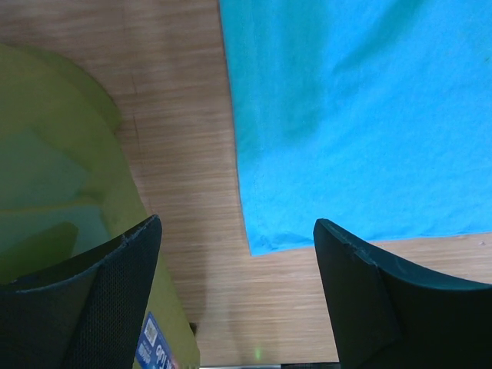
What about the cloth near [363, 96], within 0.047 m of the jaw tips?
no

